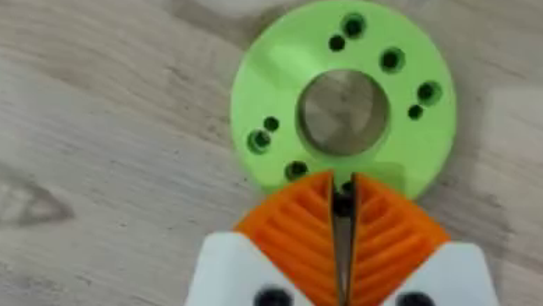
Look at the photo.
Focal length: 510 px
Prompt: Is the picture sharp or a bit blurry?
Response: The picture is a bit blurry, with soft edges and little fine detail.

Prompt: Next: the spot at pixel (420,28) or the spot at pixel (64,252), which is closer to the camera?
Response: The nearer one is the spot at pixel (420,28).

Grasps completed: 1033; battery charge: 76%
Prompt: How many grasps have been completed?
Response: 1033 grasps have been completed.

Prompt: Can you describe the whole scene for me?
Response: A bright green ring with a large hole in the middle and several smaller holes around it lies on a pale, wood-grained surface. A gripper with two ribbed orange fingertips on white bases reaches in from the bottom, with its tips at the near edge of the ring.

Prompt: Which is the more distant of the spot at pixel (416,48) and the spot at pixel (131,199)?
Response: The farther one is the spot at pixel (131,199).

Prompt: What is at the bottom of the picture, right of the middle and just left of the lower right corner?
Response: It is one of the gripper's fingers, with a ribbed orange tip on a white base.

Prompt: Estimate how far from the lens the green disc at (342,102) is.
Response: It's 21.5 cm away.

